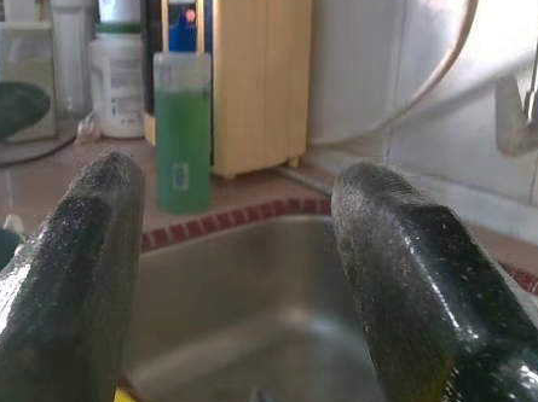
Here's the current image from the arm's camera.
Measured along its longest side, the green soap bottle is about 20.5 cm.
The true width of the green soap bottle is 5.9 cm.
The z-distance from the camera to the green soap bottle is 49.5 cm.
